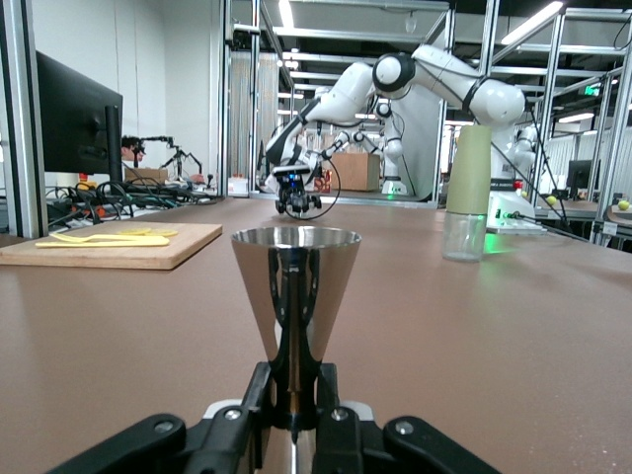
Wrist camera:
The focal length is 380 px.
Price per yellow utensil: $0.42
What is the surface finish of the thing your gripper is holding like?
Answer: It is smooth, shiny and mirror-like, with reflections on it.
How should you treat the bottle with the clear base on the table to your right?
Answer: Grip it gently around the body and keep it upright so it doesn't tip over.
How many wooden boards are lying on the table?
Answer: There is one wooden board on the table.
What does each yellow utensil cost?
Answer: $0.42
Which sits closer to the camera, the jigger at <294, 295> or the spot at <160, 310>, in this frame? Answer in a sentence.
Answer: The jigger at <294, 295> is in front.
